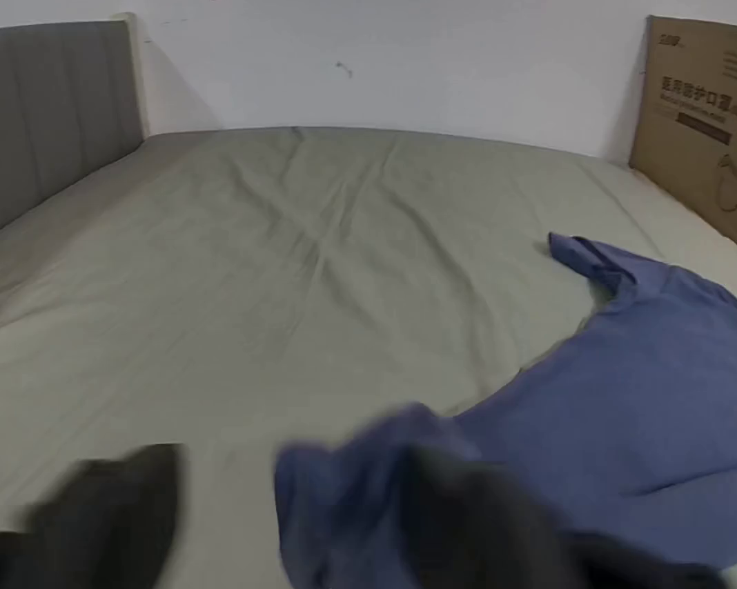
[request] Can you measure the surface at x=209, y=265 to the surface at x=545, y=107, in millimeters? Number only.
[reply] 1066
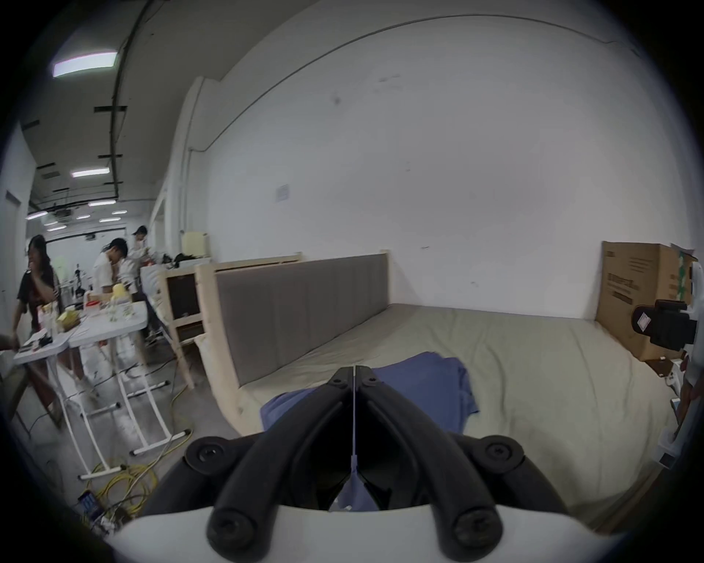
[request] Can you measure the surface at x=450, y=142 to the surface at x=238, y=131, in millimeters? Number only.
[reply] 3069
